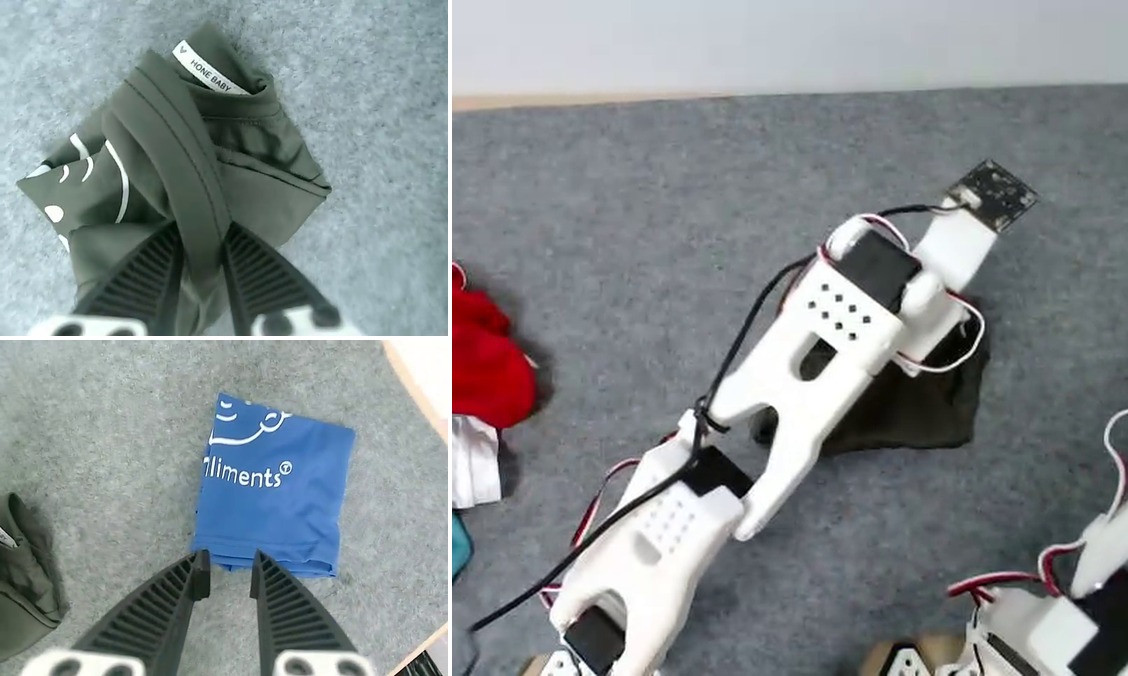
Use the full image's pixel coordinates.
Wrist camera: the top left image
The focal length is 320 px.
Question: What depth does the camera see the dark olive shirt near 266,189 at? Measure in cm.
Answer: 18.0

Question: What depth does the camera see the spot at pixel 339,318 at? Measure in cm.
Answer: 7.6

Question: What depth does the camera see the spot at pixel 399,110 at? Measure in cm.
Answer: 20.5

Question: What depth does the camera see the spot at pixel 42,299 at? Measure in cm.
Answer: 21.8

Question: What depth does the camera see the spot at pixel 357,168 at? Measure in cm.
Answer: 20.9

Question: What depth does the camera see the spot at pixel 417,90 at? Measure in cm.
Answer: 20.5

